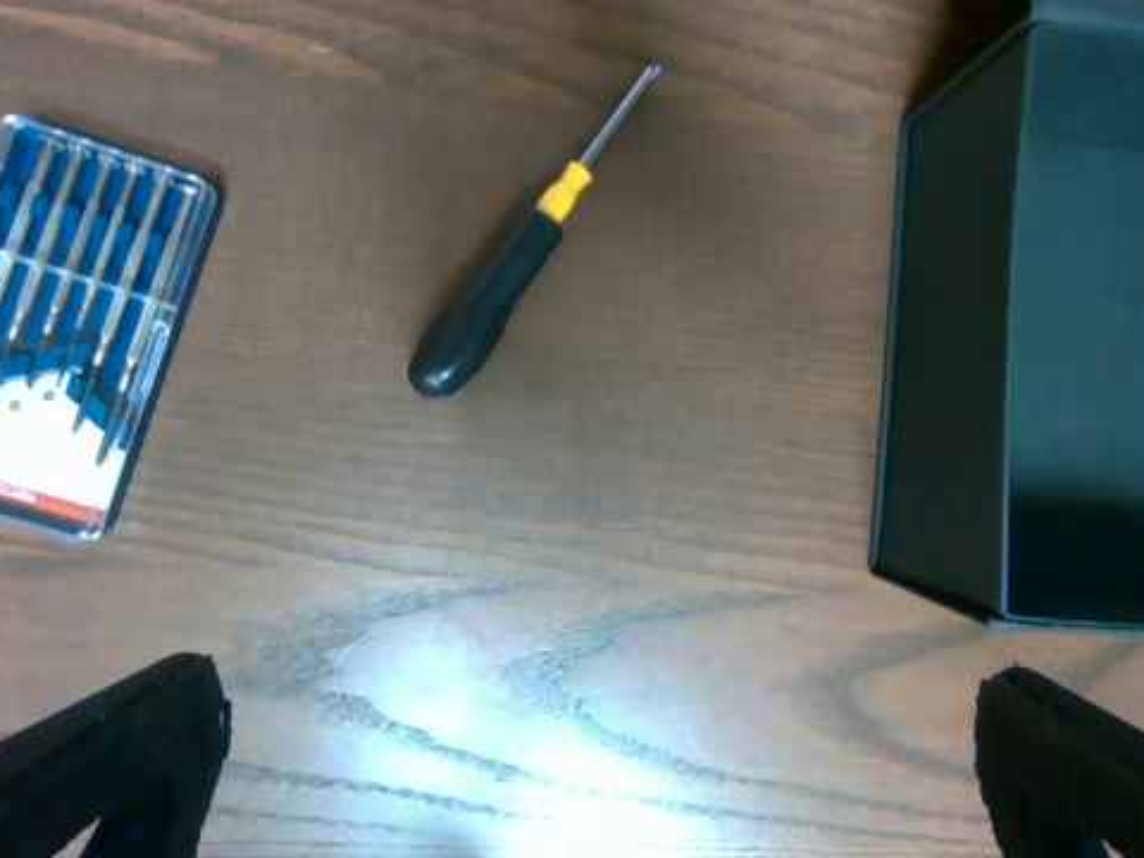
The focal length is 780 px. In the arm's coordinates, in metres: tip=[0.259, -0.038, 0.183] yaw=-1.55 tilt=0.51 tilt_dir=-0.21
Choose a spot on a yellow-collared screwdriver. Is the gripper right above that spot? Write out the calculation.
Yellow-collared screwdriver: at (461, 337)
Going straight down, the gripper lands at: (536, 538)
Offset right in the image: about -0.029 m
Offset up in the image: about 0.072 m
Image right, in the arm's axes = (cos(yaw), sin(yaw)) = (cos(-1.55), sin(-1.55)) = (0.021, -1.000)
Image up, in the arm's axes = (-sin(yaw), cos(yaw)) = (1.000, 0.021)
Move = offset right * image right + offset up * image up = -0.029 * (0.021, -1.000) + 0.072 * (1.000, 0.021) = (0.071, 0.031) m
Target = tip + move = (0.259, -0.038) + (0.071, 0.031) = (0.330, -0.007) m
Distance to move = sqrt(0.071^2 + 0.031^2) = 0.077 m
Lined up (within 0.02 m)? 0.077 >= 0.02, so no
